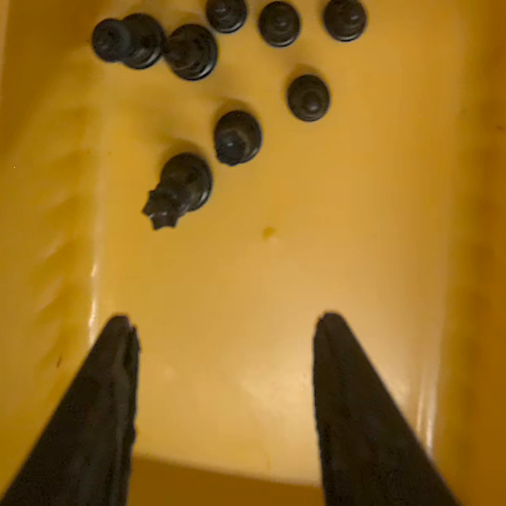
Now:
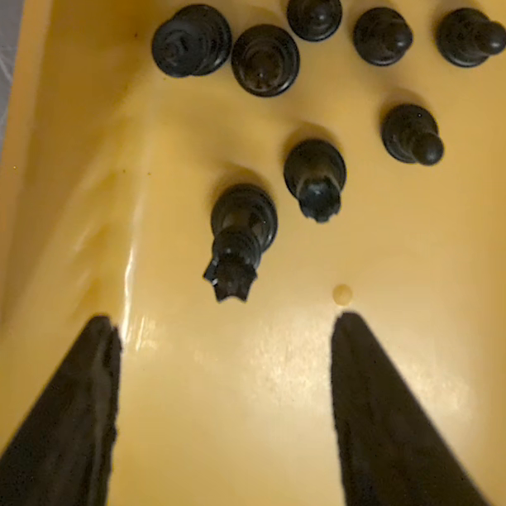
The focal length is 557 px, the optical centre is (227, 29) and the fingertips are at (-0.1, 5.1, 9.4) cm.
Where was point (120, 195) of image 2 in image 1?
[84, 172]
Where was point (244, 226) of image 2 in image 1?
[176, 179]
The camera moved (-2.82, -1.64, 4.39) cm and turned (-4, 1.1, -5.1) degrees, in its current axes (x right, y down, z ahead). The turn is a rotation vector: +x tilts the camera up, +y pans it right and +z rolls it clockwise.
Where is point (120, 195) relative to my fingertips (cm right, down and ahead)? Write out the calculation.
Same point in image 1: (84, 172)
Lens distortion: small
Without the rotation = (84, 172) rotated by (4, -1.1, 5.1) degrees = (64, 118)
Disparity in y = 118 - 195 = -77 px
Pixels from centre = 118 - 29 = 89 px
Depth = (focal length × move down - pixels from centre × move ahead) / disparity = (557 × (-1.64) - 89 × 4.39) / (-77) = (-913.48 - 390.71) / (-77) = -1304.19 / (-77) = 16.9 cm
Right of the camera ≈ -3.2 cm
Down from the camera ≈ 4.7 cm
Offset = (right, down, depth) - fingertips = (-3.2, 4.7, 16.9) - (-0.1, 5.1, 9.4) = (-3.1, -0.4, 7.5) cm
Between the fingers? no
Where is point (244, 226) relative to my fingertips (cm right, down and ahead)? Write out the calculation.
Same point in image 1: (176, 179)
Lens distortion: small
Without the rotation = (176, 179) rotated by (4, -1.1, 5.1) degrees = (155, 133)
Disparity in y = 133 - 226 = -93 px
Pixels from centre = 133 - 29 = 104 px
Depth = (focal length × move down - pixels from centre × move ahead) / disparity = (557 × (-1.64) - 104 × 4.39) / (-93) = (-913.48 - 456.56) / (-93) = -1370.04 / (-93) = 14.7 cm
Right of the camera ≈ 0.4 cm
Down from the camera ≈ 4.9 cm
Offset = (right, down, depth) - fingertips = (0.4, 4.9, 14.7) - (-0.1, 5.1, 9.4) = (0.5, -0.2, 5.3) cm
Between the fingers? no
